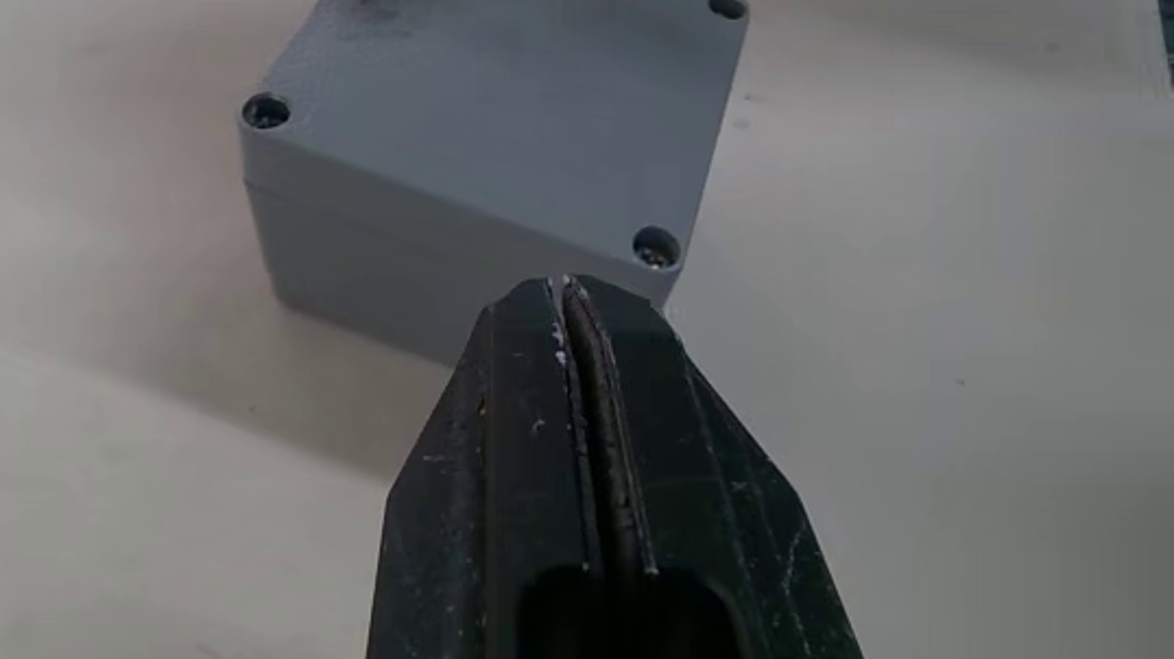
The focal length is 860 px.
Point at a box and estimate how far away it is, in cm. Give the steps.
Position in the image: (487, 116)
Opposite edges: (267, 78), (694, 211)
Apparent size = sqrt((694 - 267)^2 + (211 - 78)^2) = 447 px
Physical size ≈ 7.3 cm
Distance from the camera = focal length * physical size / apparent size = 860 * 7.3 / 447 = 14.0 cm
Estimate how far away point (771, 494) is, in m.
0.06
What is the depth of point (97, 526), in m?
0.15
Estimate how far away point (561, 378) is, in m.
0.07
